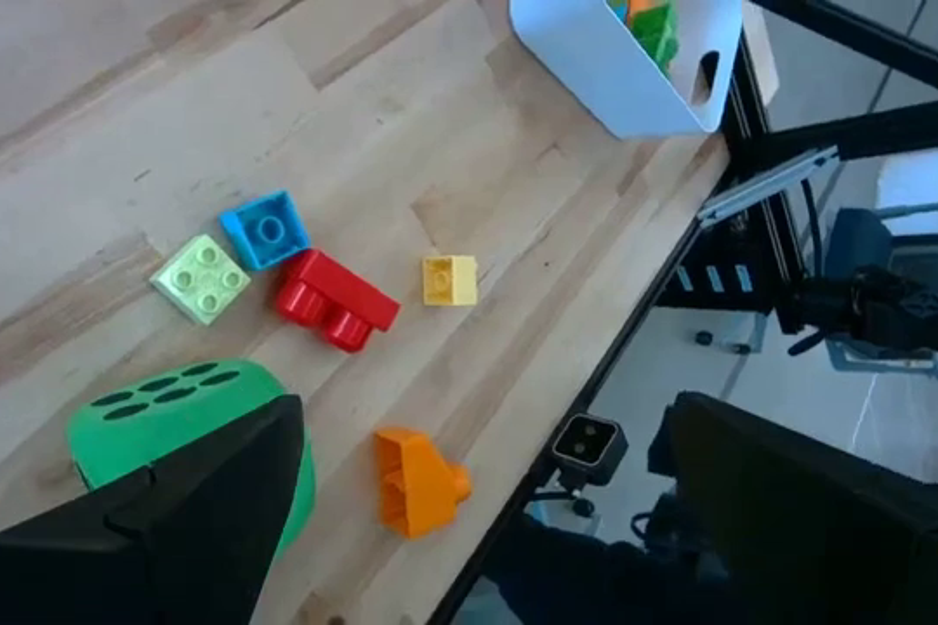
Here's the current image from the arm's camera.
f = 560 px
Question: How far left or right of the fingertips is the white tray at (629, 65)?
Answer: right: 0.13 meters

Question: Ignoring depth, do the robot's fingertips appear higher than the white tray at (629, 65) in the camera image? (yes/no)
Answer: no

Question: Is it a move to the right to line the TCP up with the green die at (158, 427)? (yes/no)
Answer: no

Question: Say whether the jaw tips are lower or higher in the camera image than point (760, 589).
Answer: higher

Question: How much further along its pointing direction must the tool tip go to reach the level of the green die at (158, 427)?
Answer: 0.09 meters

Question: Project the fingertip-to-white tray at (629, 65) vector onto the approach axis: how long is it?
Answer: 0.35 meters

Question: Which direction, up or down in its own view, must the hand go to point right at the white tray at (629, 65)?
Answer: up

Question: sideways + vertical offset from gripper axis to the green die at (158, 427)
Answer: left: 0.12 meters, down: 0.06 meters

